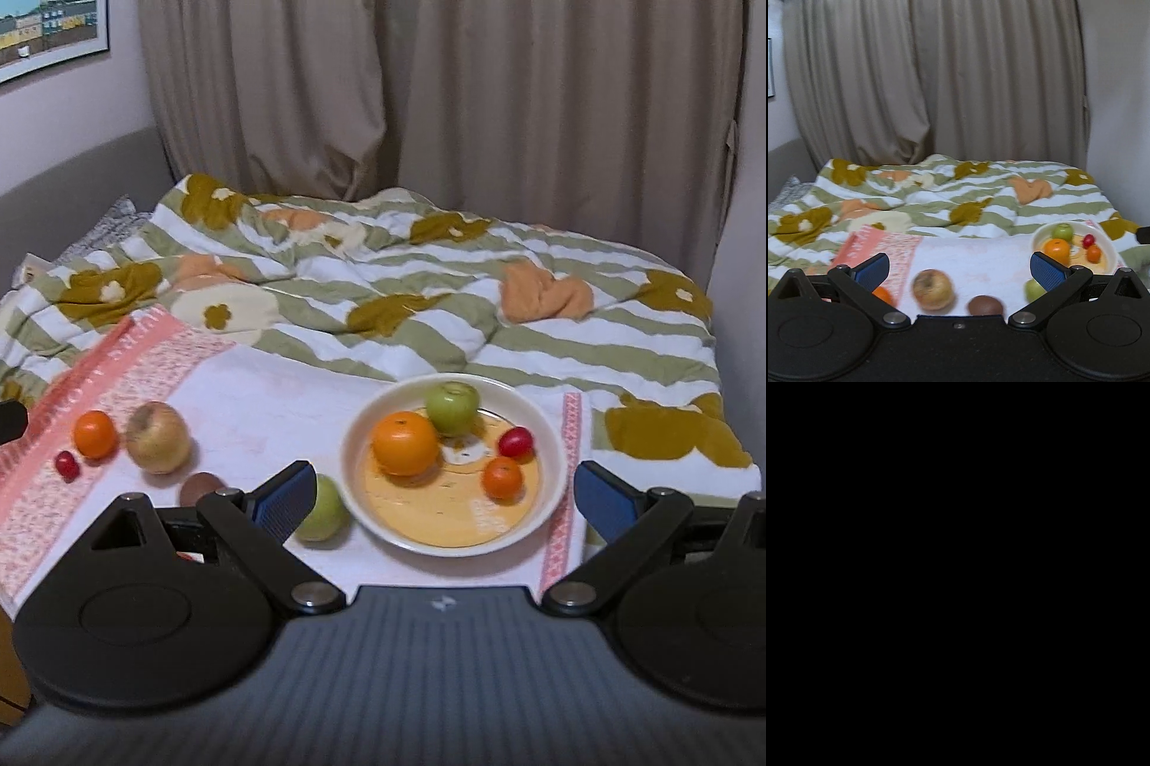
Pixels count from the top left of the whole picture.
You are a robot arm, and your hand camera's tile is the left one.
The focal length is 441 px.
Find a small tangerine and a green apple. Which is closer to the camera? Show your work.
Small tangerine: at (501, 477), depth ≈ 35.6 cm
Green apple: at (452, 406), depth ≈ 39.7 cm
Compare the depths: 35.6 < 39.7
Closer to the camera: small tangerine
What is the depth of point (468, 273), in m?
1.027
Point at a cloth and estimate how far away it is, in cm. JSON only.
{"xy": [258, 406], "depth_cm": 45.6}
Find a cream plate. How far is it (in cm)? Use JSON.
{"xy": [547, 471], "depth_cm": 37.7}
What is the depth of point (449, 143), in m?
1.350
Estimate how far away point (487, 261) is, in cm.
107.3
